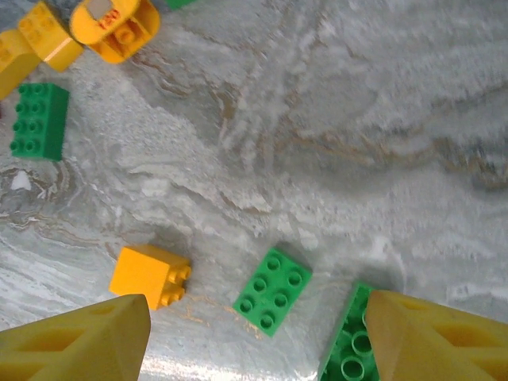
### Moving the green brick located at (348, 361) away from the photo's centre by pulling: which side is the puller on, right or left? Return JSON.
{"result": "right"}

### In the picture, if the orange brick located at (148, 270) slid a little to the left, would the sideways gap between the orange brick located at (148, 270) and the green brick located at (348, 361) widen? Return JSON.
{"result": "yes"}

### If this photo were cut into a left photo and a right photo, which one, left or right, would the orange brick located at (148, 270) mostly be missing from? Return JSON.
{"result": "right"}

